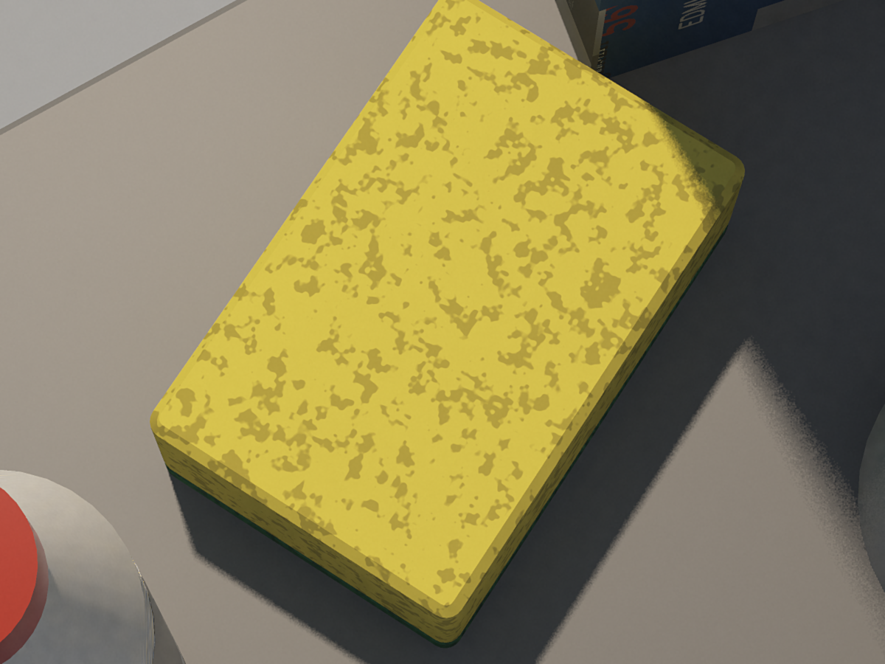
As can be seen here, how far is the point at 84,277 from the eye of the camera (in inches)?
24.39

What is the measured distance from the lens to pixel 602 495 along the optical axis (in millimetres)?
608

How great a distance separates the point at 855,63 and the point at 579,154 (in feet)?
0.264

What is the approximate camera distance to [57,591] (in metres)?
0.455

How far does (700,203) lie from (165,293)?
11.6 centimetres

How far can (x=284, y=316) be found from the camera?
0.577 metres

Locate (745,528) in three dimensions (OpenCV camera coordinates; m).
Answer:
(0.062, 0.040, 0.606)

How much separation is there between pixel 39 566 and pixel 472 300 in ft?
0.532

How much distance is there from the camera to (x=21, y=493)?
1.547ft

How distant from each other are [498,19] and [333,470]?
9.8 cm

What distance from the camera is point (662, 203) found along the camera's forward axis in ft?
1.913

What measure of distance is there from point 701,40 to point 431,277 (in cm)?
9.1

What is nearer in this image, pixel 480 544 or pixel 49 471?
pixel 480 544

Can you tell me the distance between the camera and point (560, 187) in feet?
1.916

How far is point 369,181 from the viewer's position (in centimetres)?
58.4

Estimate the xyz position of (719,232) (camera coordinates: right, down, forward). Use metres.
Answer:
(0.057, -0.020, 0.608)

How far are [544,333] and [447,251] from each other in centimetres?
2.5

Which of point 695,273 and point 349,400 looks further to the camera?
point 695,273

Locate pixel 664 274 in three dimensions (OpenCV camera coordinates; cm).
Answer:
(4.4, -1.1, 57.9)

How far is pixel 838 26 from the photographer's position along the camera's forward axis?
2.084ft
